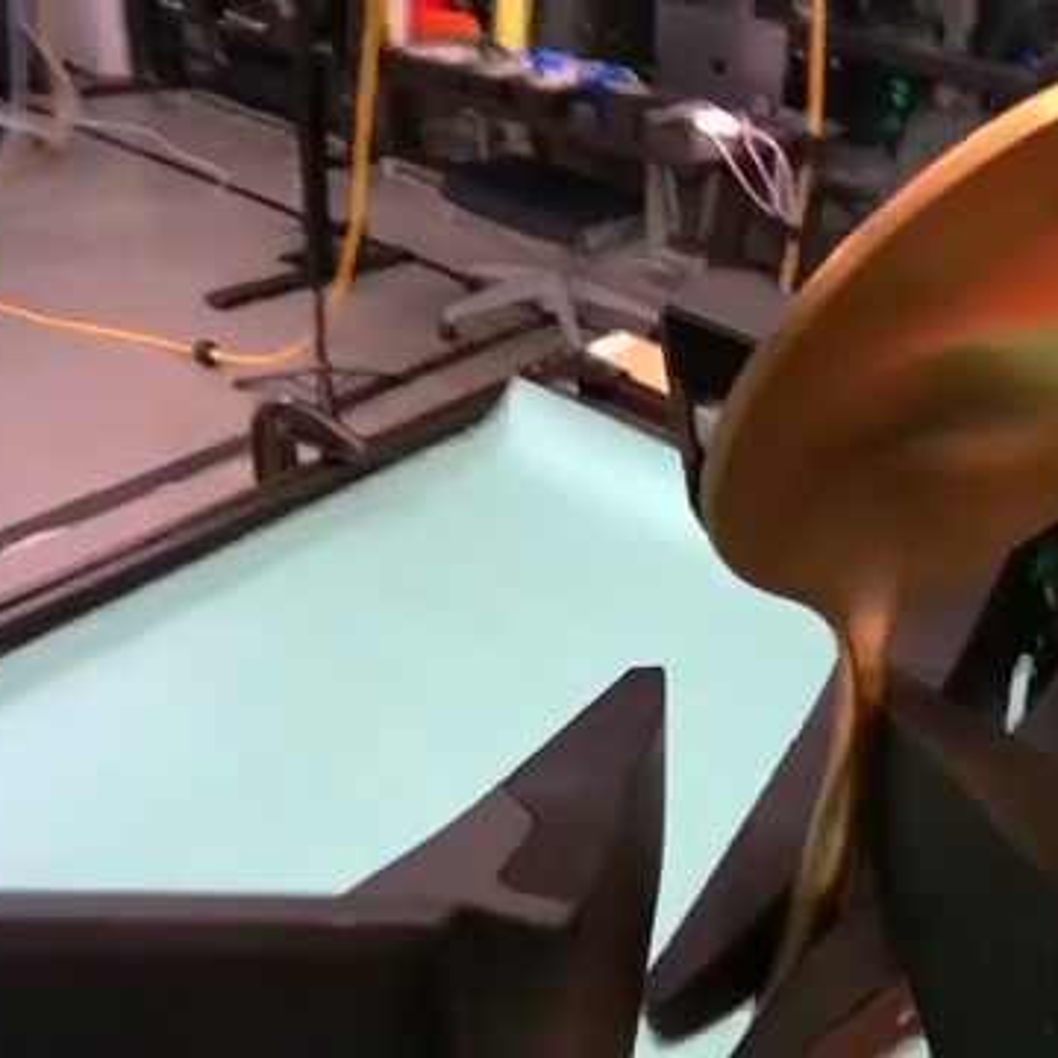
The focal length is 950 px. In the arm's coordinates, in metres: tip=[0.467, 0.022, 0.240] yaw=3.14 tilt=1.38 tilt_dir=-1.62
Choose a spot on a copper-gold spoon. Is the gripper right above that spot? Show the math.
Copper-gold spoon: pixel (1012, 324)
Spot straight below the gripper: (757, 704)
Gap right in the picture ≈ 0.013 m
Gap up in the picture ≈ 0.003 m
Picture right, in the arm's axes = (cos(yaw), sin(yaw)) = (cos(3.14), sin(3.14)) = (-1.000, 0.002)
Picture up, in the arm's axes = (-sin(yaw), cos(yaw)) = (-0.002, -1.000)
Move = gap right * picture right + gap up * picture up = 0.013 * (-1.000, 0.002) + 0.003 * (-0.002, -1.000) = (-0.013, -0.003) m
New position = tip + move = (0.467, 0.022) + (-0.013, -0.003) = (0.454, 0.019) m
Distance to move = sqrt((-0.013)^2 + (-0.003)^2) = 0.013 m
Lined up (within 0.02 m)? 0.013 < 0.02, so yes
